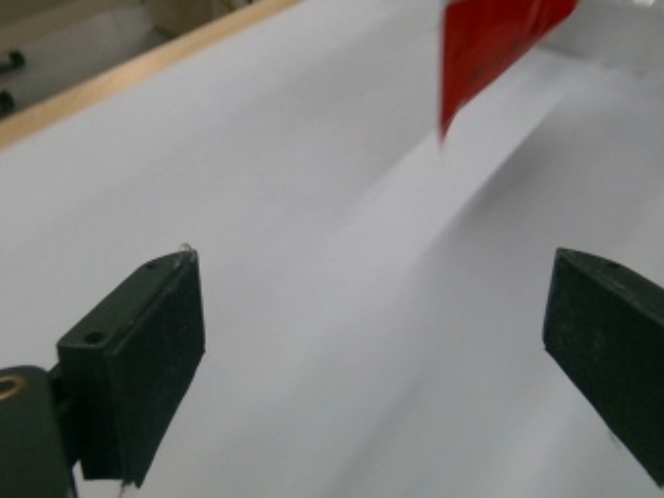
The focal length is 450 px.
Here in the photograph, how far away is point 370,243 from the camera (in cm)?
25.9

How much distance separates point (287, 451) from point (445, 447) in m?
0.065

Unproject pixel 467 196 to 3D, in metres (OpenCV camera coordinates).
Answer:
(0.084, -0.033, 0.278)

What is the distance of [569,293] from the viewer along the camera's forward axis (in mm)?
92

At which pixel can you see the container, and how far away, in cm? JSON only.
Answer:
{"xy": [656, 32], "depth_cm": 33.2}

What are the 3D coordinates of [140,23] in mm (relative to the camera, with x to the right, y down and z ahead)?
(-840, -985, 1945)

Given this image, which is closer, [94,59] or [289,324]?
[289,324]

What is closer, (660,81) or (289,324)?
(289,324)

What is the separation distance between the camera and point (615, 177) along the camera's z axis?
0.279m

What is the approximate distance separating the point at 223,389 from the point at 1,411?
6.12 inches

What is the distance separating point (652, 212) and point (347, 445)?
0.710 ft

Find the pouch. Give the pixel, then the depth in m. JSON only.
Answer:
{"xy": [490, 50], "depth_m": 0.199}

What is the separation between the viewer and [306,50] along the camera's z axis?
0.419 metres

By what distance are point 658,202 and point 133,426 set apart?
298 millimetres

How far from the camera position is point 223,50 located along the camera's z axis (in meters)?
0.431

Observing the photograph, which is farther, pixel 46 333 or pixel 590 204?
pixel 590 204

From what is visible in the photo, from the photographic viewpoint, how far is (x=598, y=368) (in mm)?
85

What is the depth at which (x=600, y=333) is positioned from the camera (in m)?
0.084

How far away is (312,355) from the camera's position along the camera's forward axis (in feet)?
0.706
